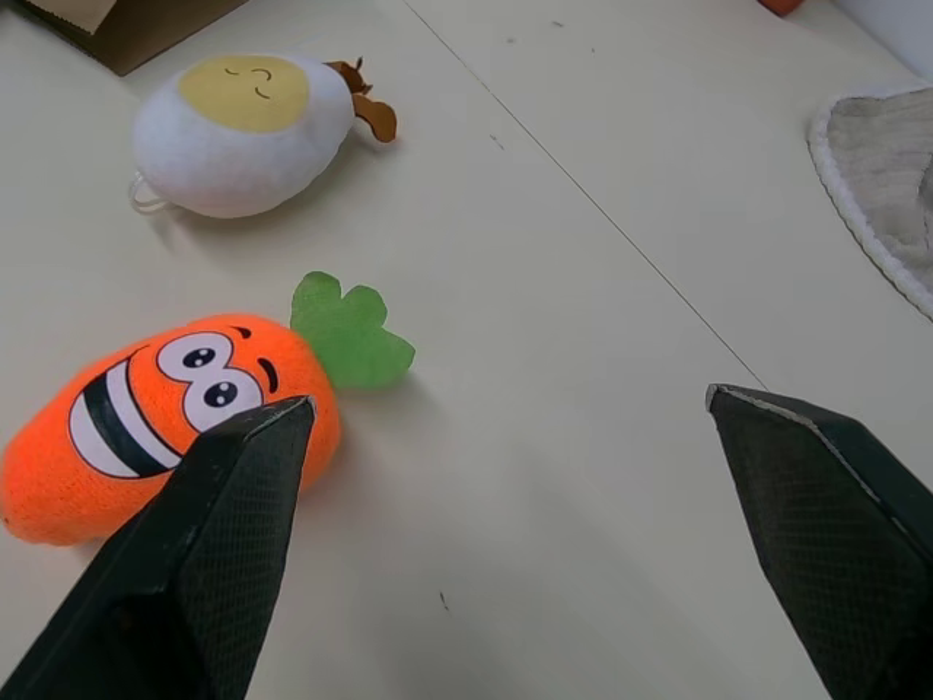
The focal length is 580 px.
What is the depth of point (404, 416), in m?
0.241
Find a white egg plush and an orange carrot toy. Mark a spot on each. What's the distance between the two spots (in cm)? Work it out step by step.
White egg plush: pixel (238, 131), depth ≈ 23.2 cm
Orange carrot toy: pixel (102, 448), depth ≈ 16.0 cm
Gap in the image plane ≈ 11.6 cm
Depth gap = 23.2 - 16.0 = 7.2 cm
Straight-line distance = sqrt(gap in the image plane^2 + depth gap^2) = sqrt(11.6^2 + 7.2^2) = 13.7 cm
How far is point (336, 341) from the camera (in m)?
0.216
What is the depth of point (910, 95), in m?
0.411
